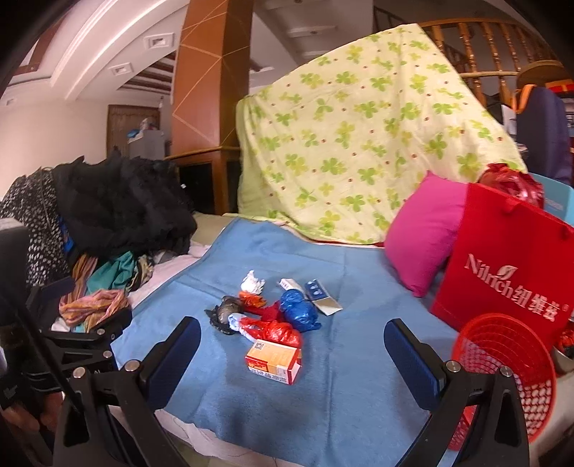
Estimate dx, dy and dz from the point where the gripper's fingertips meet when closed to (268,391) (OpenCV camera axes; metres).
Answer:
(-0.035, 0.188, 0.177)

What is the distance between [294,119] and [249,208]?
0.596m

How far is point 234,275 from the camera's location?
66.8 cm

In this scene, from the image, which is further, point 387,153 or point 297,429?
point 387,153

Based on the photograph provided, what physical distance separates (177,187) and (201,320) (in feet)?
2.964

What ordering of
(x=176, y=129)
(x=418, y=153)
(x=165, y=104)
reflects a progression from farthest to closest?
1. (x=165, y=104)
2. (x=176, y=129)
3. (x=418, y=153)

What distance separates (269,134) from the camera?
1126 millimetres

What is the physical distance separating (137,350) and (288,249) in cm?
62.9

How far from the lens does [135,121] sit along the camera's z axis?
3.057 metres

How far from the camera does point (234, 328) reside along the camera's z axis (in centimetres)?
39.5

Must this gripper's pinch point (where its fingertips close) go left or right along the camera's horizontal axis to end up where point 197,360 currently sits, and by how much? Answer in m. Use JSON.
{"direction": "left", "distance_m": 0.177}

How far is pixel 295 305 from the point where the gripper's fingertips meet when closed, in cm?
30.8

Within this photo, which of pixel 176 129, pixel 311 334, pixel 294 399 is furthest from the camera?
pixel 176 129

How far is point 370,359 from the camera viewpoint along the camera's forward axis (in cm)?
36.1

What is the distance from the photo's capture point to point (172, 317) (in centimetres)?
46.9

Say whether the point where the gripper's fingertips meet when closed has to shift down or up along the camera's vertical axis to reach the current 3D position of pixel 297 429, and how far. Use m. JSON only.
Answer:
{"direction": "down", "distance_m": 0.218}

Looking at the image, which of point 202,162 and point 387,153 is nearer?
point 387,153

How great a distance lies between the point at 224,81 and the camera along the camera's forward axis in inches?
37.00

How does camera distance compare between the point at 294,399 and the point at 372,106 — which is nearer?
the point at 294,399

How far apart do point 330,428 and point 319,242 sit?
78.3 centimetres

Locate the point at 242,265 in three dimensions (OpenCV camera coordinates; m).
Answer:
(-0.161, 0.044, 0.737)

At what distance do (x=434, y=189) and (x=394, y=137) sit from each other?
0.477 m

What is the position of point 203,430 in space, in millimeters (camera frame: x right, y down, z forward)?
(-134, 274, 237)

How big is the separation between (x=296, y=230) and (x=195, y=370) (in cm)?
73.8

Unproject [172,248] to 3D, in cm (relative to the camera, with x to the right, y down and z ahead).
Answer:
(-48.1, -1.9, 80.9)

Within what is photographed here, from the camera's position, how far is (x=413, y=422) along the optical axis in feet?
0.742

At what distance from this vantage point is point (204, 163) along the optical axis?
3.650 ft
